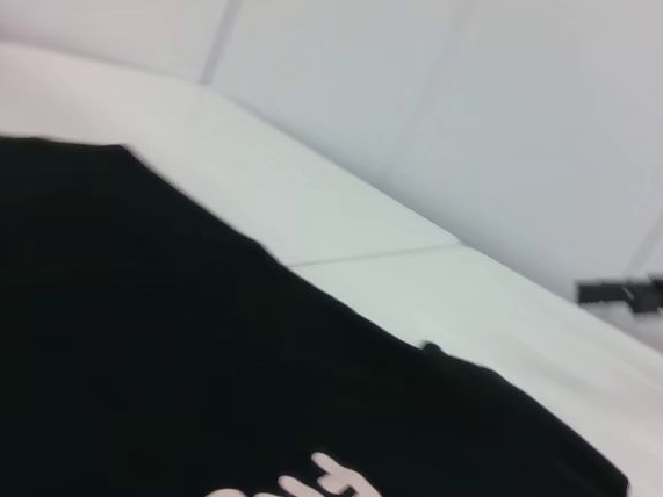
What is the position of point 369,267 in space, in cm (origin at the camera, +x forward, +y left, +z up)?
(72.5, -3.9, -2.0)

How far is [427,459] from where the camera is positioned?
1.438ft

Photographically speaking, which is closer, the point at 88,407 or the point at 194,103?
the point at 88,407

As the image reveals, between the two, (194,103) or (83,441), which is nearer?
(83,441)

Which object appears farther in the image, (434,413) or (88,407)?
(434,413)

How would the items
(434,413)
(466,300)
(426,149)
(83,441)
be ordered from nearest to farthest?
1. (83,441)
2. (434,413)
3. (466,300)
4. (426,149)

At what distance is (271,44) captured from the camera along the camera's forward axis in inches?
43.92

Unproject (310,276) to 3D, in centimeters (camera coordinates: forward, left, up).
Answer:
(63.9, 1.9, -2.6)

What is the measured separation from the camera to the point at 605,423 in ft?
1.962

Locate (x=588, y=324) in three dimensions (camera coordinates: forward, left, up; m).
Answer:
(0.839, -0.301, -0.089)

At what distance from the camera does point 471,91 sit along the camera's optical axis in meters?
0.965

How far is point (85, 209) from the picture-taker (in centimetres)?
57.7

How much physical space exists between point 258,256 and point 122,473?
312mm

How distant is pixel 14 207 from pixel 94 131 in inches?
10.03

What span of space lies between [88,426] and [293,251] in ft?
1.156

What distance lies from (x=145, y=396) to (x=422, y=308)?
0.347 metres

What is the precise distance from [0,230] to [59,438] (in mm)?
213

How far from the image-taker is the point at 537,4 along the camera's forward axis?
91.3 cm

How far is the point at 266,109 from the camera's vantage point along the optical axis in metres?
1.133

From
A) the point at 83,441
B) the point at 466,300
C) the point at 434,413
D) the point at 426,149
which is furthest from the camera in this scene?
the point at 426,149

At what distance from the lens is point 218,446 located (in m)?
0.373

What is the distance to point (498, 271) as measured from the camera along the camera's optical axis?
906 mm

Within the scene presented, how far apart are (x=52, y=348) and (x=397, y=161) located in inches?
27.71
